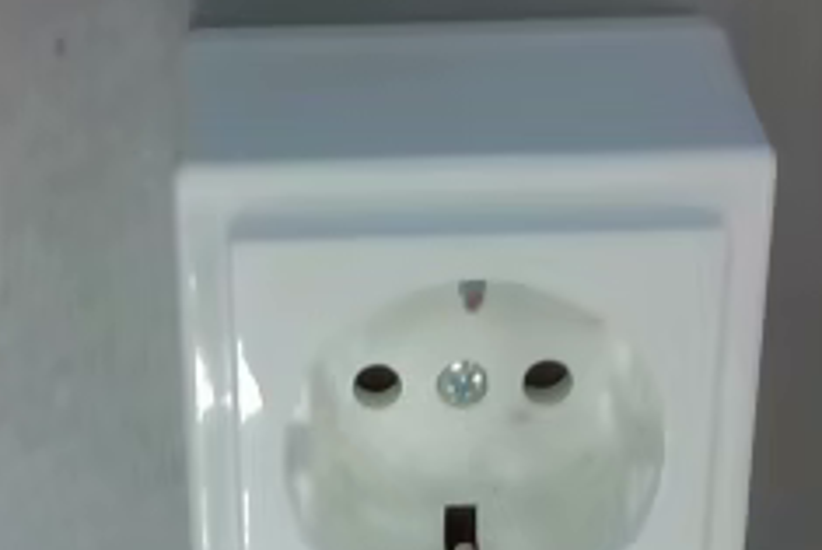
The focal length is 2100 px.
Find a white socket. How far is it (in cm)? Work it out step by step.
Pixel: (477, 243)
Endpoints: (192, 352), (758, 342)
Apparent span = sqrt((758 - 192)^2 + (352 - 342)^2) = 566 px
True span: about 5.9 cm
Depth = focal length * true span / apparent span = 2100 * 5.9 / 566 = 21.9 cm
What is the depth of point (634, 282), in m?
0.213
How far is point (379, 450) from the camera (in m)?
0.241
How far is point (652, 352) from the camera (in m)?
0.216
